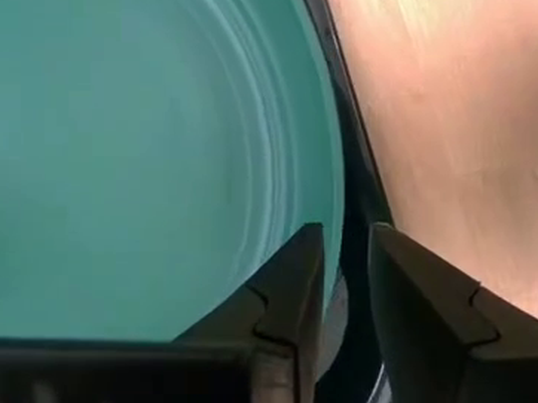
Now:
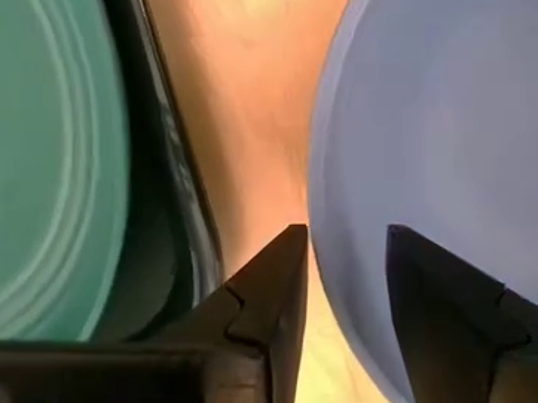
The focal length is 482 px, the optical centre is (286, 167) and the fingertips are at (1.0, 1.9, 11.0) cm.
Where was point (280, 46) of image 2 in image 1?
[450, 98]
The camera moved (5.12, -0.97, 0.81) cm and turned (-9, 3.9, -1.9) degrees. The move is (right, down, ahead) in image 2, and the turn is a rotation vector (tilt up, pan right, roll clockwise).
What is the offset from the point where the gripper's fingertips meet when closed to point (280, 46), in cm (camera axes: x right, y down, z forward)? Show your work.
In image 1: (450, 98)
Lens distortion: small
Corrected for the turn = (450, 98) rotated by (9, -3.9, 1.9) degrees = (423, 26)
Shift in x = 423 - 280 = 143 px
Pixels from centre = 423 - 286 = 137 px
Depth = (focal length · move right - pixels from centre · move ahead) / shift = (482 · 5.12 - 137 · 0.81) / 143 = (2467.84 - 110.97) / 143 = 2356.87 / 143 = 16.5 cm
Right of the camera = (x - centre x) · depth / focal length = (280 - 286) · 16.5 / 482 = -0.2 cm
Down from the camera = (y - centre y) · depth / focal length = (46 - 167) · 16.5 / 482 = -4.1 cm
From the fingertips = (right, down, depth) - fingertips = (-0.2, -4.1, 16.5) - (1.0, 1.9, 11.0) = (-1.2, -6.0, 5.5) cm
If I closed now, would that point be between the fingertips? no
